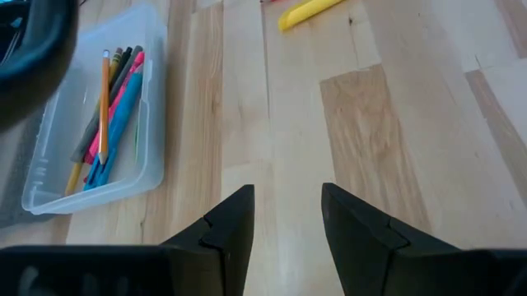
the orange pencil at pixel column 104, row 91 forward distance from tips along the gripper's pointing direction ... 20.0cm
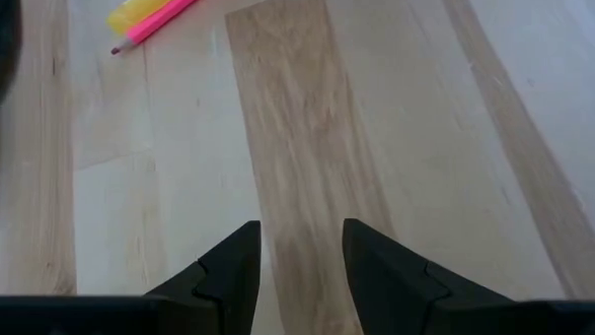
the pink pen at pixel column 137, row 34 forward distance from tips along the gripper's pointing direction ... 7.8cm
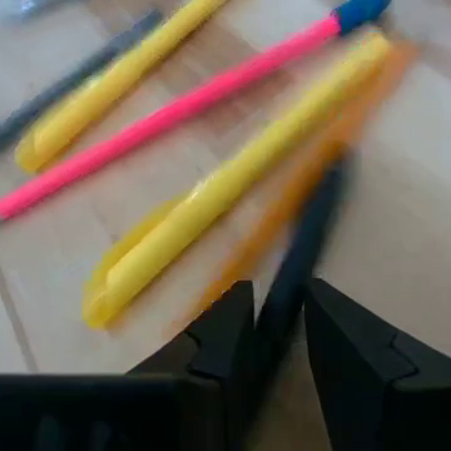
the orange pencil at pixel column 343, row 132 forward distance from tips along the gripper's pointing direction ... 4.3cm
